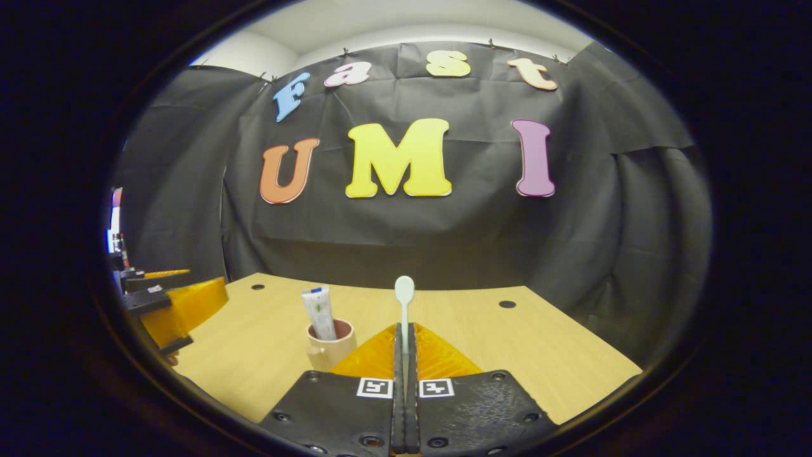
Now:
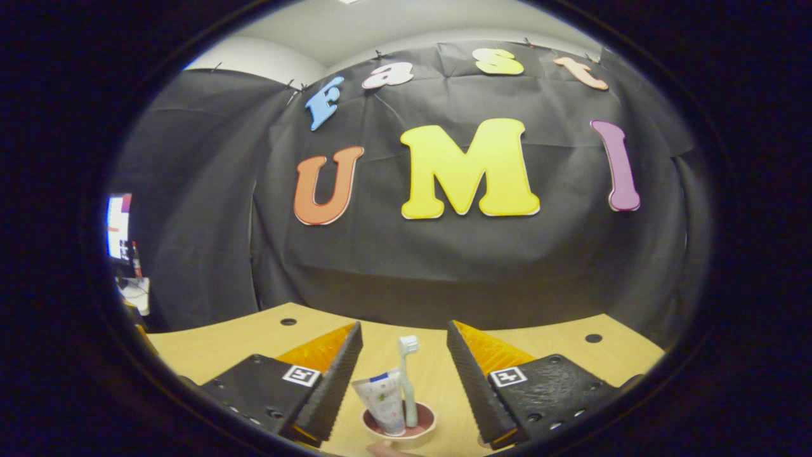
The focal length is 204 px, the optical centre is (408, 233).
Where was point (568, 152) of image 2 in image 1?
[485, 147]
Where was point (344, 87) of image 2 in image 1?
[309, 82]
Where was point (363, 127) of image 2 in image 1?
[321, 121]
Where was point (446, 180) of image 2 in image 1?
[380, 168]
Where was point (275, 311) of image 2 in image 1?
[245, 280]
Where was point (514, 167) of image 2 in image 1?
[434, 159]
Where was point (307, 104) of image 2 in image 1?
[274, 96]
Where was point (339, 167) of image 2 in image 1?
[298, 155]
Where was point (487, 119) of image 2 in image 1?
[419, 118]
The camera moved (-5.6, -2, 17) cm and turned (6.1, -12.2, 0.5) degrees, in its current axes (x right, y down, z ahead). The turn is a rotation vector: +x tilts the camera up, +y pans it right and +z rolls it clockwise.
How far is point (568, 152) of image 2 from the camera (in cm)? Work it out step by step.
Same point in image 1: (485, 147)
Lens distortion: too large to triangulate
Depth by eye ≈ 37.9 cm
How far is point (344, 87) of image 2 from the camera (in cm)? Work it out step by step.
Same point in image 1: (309, 82)
Lens distortion: too large to triangulate
Depth by eye ≈ 71.9 cm
